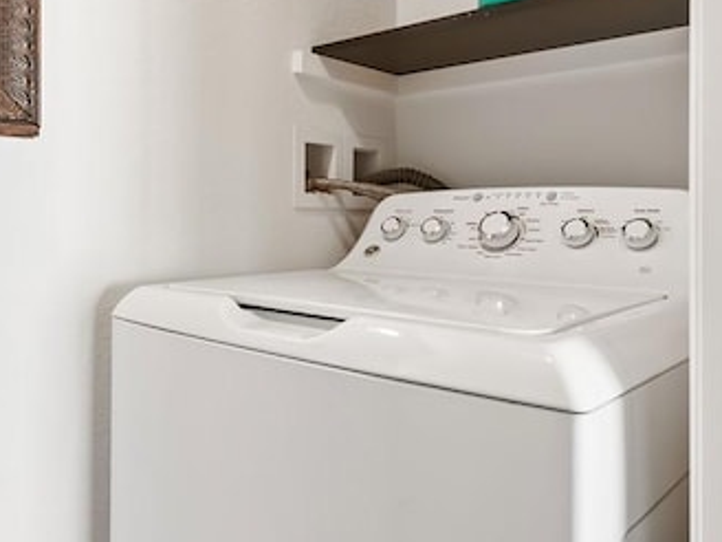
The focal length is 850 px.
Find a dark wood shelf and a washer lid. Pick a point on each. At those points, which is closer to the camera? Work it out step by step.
Dark wood shelf: pixel (529, 25), depth ≈ 151.3 cm
Washer lid: pixel (428, 300), depth ≈ 118.0 cm
Compare the depths: 118.0 < 151.3
Closer: washer lid
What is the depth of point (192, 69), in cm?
154.9
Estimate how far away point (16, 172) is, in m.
1.328
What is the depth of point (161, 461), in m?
1.271
